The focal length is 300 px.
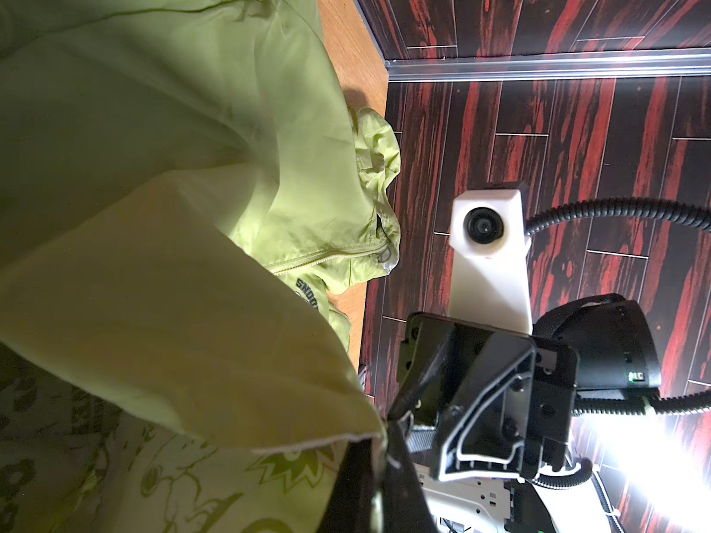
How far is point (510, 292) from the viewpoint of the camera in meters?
0.165

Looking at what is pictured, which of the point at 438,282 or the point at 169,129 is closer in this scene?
the point at 169,129

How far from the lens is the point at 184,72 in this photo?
0.606ft

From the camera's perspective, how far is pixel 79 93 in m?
0.164

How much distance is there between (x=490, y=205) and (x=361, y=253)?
302mm

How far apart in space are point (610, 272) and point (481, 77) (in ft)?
1.632

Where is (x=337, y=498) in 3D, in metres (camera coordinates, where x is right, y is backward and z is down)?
(-0.004, -0.062, 0.045)

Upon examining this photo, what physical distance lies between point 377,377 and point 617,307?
69.2 centimetres

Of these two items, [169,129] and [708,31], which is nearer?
[169,129]

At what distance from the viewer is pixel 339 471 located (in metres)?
0.068

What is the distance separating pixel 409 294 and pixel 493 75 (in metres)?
0.516

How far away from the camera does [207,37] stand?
182 millimetres

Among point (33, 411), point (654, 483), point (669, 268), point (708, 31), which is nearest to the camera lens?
point (33, 411)

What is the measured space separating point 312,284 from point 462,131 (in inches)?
21.33

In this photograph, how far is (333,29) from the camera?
0.450m

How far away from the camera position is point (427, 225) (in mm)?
748

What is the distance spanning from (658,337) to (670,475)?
0.977 feet

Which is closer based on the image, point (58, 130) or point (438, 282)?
point (58, 130)

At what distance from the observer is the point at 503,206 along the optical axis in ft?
0.487

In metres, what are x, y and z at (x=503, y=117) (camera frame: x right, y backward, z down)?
(0.343, -0.671, -0.320)

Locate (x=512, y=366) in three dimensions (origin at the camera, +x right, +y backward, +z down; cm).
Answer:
(7.4, -13.5, 4.4)

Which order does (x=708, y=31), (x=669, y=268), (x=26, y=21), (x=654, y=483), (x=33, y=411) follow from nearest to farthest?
(x=26, y=21) → (x=33, y=411) → (x=708, y=31) → (x=669, y=268) → (x=654, y=483)

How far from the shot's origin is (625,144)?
0.591 m
